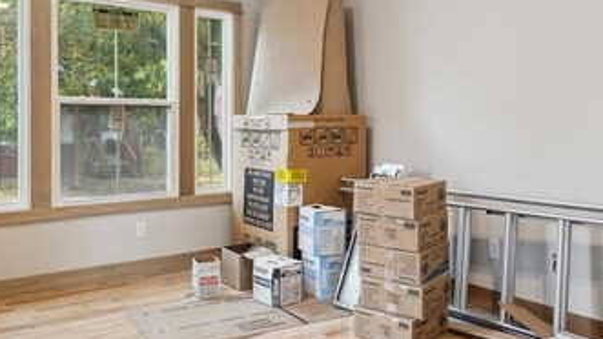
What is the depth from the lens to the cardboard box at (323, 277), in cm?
368.8
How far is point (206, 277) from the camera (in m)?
3.697
